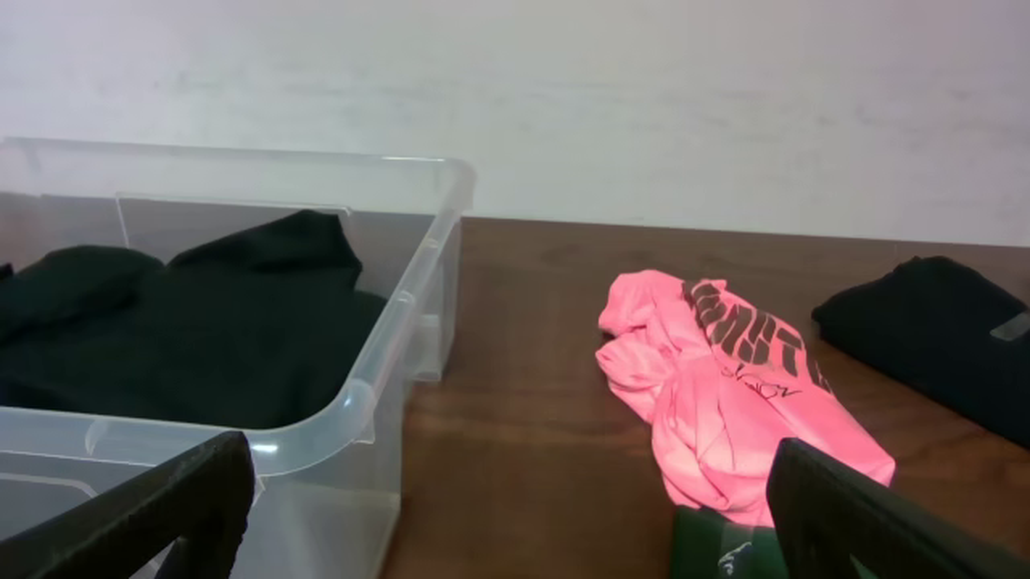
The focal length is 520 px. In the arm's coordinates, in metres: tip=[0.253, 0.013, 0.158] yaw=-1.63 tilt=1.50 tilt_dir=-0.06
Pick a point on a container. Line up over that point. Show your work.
Container: at (155, 200)
Spot straight below the gripper: below the image
Gap right in the image ≈ -0.276 m
Gap up in the image ≈ 0.314 m
Image right, in the arm's axes = (cos(yaw), sin(yaw)) = (cos(-1.63), sin(-1.63)) = (-0.059, -0.998)
Image up, in the arm's axes = (-sin(yaw), cos(yaw)) = (0.998, -0.059)
Move = gap right × image right + gap up × image up = -0.276 × (-0.059, -0.998) + 0.314 × (0.998, -0.059) = (0.330, 0.257) m
Target = tip + move = (0.253, 0.013) + (0.330, 0.257) = (0.583, 0.270) m
Distance to move = √(0.330² + 0.257²) = 0.418 m
Lined up to begin with (within 0.02 m)? 0.418 ≥ 0.02, so no
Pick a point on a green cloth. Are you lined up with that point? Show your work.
Green cloth: at (216, 338)
Spot straight below the gripper: below the image
Gap right in the image ≈ -0.174 m
Gap up in the image ≈ 0.185 m
Image right, in the arm's axes = (cos(yaw), sin(yaw)) = (cos(-1.63), sin(-1.63)) = (-0.059, -0.998)
Image up, in the arm's axes = (-sin(yaw), cos(yaw)) = (0.998, -0.059)
Move = gap right × image right + gap up × image up = -0.174 × (-0.059, -0.998) + 0.185 × (0.998, -0.059) = (0.195, 0.163) m
Target = tip + move = (0.253, 0.013) + (0.195, 0.163) = (0.448, 0.176) m
Distance to move = √(0.195² + 0.163²) = 0.254 m
Lined up (within 0.02 m)? 0.254 ≥ 0.02, so no
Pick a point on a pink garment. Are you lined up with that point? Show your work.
Pink garment: at (705, 362)
Spot straight below the gripper: below the image
Gap right in the image ≈ 0.120 m
Gap up in the image ≈ 0.201 m
Image right, in the arm's axes = (cos(yaw), sin(yaw)) = (cos(-1.63), sin(-1.63)) = (-0.059, -0.998)
Image up, in the arm's axes = (-sin(yaw), cos(yaw)) = (0.998, -0.059)
Move = gap right × image right + gap up × image up = 0.120 × (-0.059, -0.998) + 0.201 × (0.998, -0.059) = (0.194, -0.132) m
Target = tip + move = (0.253, 0.013) + (0.194, -0.132) = (0.447, -0.119) m
Distance to move = √(0.194² + (-0.132)²) = 0.235 m
Lined up (within 0.02 m)? 0.235 ≥ 0.02, so no
